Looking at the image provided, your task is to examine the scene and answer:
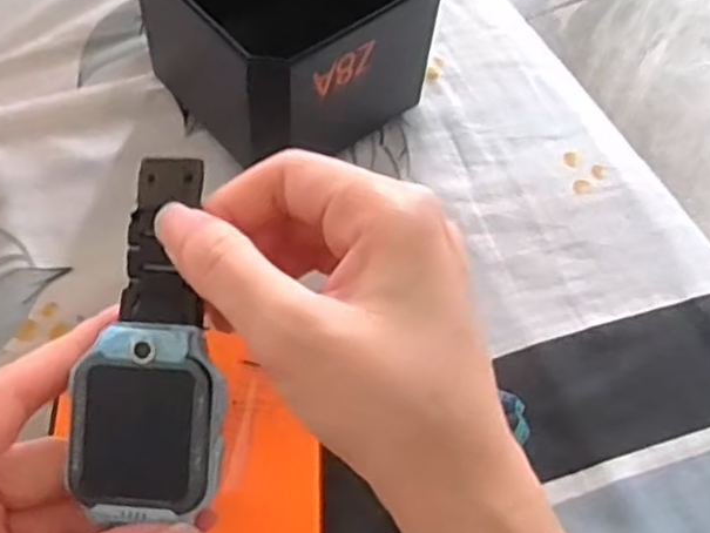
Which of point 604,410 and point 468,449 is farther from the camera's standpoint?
point 604,410

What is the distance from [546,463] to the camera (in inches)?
12.50

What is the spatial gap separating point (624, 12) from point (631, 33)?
31 millimetres

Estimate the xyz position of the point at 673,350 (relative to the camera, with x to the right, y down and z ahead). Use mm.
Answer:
(140, 38, 350)

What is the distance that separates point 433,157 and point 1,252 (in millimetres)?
209

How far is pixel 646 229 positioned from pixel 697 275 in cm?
3.2

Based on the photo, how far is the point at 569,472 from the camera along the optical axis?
317mm

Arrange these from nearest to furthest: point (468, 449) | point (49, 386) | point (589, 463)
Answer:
point (468, 449)
point (49, 386)
point (589, 463)

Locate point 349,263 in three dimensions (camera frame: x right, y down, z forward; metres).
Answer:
(-0.002, 0.000, 0.205)

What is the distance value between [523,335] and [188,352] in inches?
7.24

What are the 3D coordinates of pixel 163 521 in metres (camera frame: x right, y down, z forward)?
(-0.051, 0.068, 0.202)

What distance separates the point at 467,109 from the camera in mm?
419

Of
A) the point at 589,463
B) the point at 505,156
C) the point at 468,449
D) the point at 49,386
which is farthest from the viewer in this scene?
the point at 505,156

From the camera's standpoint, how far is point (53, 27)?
1.413ft

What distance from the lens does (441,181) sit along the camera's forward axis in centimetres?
39.3

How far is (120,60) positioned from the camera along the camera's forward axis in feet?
1.386

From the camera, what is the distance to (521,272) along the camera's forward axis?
36.6 cm

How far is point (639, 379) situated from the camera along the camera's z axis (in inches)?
13.40

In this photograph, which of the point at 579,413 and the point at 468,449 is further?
the point at 579,413

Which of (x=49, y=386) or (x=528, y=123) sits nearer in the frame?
(x=49, y=386)

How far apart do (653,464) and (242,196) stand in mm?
206

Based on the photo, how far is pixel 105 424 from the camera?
20.5 cm

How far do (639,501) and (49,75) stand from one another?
0.346 meters
